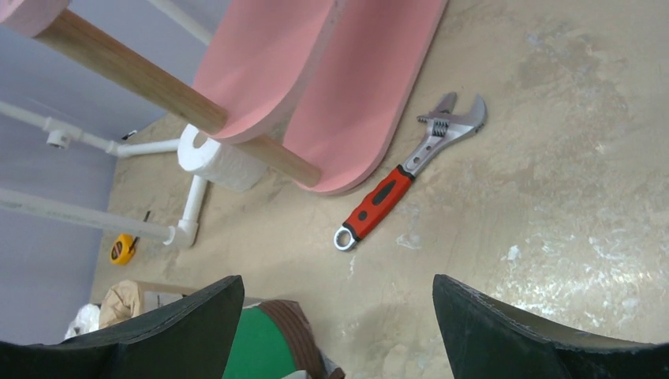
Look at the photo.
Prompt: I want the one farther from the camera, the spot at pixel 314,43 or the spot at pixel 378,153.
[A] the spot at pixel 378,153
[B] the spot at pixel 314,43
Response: [A] the spot at pixel 378,153

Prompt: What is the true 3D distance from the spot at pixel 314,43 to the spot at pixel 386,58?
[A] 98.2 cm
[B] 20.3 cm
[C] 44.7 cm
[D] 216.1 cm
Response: [B] 20.3 cm

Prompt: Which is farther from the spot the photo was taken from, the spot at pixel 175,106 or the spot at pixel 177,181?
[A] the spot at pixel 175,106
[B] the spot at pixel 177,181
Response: [B] the spot at pixel 177,181

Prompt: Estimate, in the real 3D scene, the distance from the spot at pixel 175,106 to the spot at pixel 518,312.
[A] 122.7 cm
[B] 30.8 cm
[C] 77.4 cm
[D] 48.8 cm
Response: [B] 30.8 cm

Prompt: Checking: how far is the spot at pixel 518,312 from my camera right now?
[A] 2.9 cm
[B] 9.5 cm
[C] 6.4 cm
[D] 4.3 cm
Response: [B] 9.5 cm

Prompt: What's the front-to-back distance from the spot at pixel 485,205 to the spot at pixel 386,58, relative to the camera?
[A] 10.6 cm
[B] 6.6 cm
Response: [A] 10.6 cm

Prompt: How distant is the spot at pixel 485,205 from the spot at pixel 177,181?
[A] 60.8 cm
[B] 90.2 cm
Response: [A] 60.8 cm

